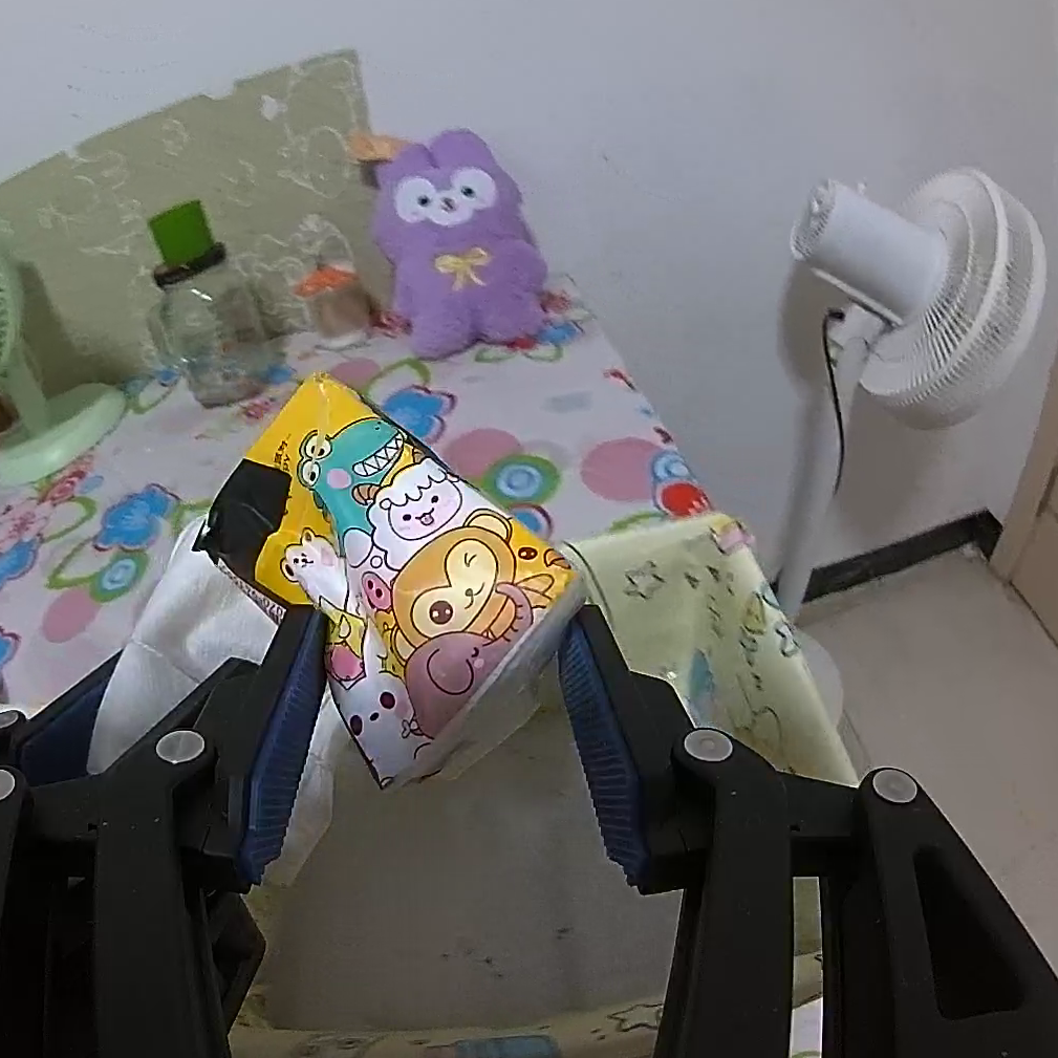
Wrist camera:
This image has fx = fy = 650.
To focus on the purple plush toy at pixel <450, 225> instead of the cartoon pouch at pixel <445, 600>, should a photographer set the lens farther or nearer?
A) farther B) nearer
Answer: A
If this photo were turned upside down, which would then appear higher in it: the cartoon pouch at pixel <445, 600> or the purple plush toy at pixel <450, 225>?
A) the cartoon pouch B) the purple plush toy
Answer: A
